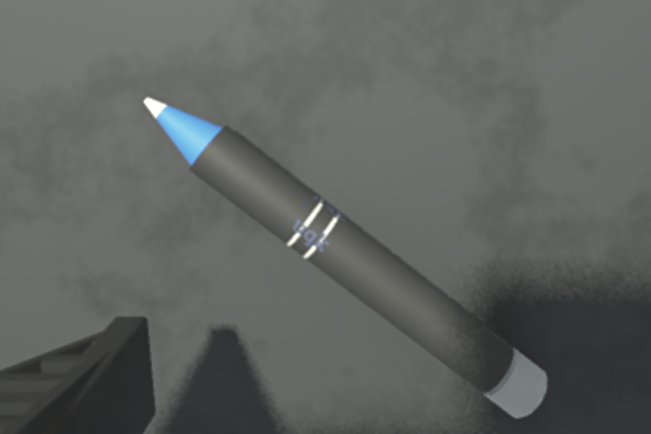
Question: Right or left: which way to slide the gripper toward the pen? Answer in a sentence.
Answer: Horizontally, the pen is offset from the gripper to the left.

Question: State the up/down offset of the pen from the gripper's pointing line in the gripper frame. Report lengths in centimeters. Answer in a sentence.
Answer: The vertical component of the pen's offset from the gripper axis, in the wrist image, is 1.0 centimetres up.

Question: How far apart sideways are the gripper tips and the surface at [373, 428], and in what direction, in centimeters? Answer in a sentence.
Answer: The off-center distance of the surface at [373, 428] from the gripper centerline is 1.7 centimetres left.

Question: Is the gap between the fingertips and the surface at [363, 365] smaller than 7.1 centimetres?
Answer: yes

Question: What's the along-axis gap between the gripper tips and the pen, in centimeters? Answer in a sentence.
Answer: The fingertips would draw even with the pen after a forward move of 1.8 centimetres.

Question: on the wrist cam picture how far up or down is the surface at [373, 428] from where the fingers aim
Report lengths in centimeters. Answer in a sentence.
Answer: In the tool frame, the up-or-down offset from the tool line to the surface at [373, 428] is 3.1 centimetres down.

